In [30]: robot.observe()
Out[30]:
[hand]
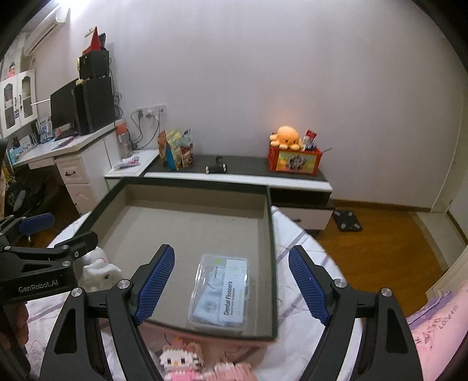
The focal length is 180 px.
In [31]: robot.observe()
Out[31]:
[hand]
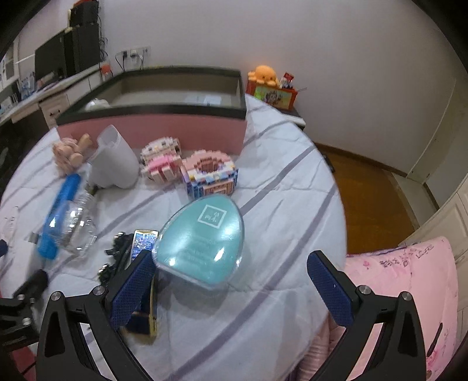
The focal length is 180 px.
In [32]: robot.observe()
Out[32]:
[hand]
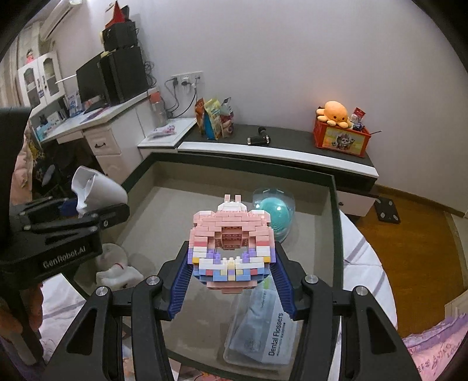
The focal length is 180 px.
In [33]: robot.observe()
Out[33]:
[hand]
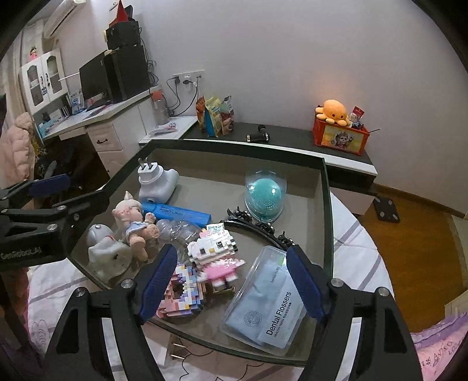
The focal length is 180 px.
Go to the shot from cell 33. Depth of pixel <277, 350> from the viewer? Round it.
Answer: Looks like 10 cm.
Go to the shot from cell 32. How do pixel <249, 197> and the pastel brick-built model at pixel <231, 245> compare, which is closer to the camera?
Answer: The pastel brick-built model at pixel <231, 245> is in front.
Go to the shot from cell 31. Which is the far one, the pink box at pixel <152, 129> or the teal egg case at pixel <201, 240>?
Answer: The pink box is the more distant one.
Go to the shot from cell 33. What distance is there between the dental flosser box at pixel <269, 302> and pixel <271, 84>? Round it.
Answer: ~116 cm
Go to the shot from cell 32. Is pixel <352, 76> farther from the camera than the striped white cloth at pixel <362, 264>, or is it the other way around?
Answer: Pixel <352, 76> is the more distant one.
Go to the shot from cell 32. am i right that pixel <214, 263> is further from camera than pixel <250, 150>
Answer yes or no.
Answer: no
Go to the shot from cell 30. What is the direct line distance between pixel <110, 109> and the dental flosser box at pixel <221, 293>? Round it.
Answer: They're about 138 cm apart.
